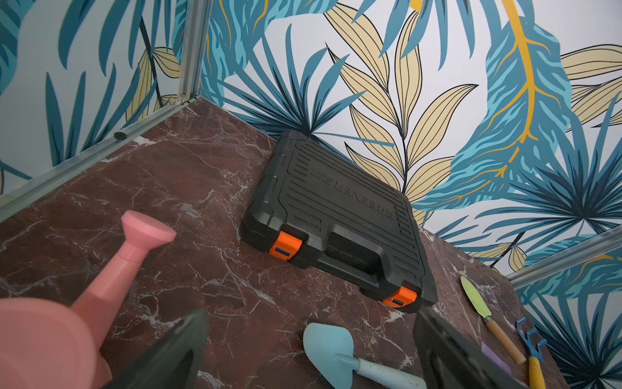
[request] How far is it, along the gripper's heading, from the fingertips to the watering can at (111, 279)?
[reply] 0.063m
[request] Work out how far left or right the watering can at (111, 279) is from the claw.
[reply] left by 0.158m
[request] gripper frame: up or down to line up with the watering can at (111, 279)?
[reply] down
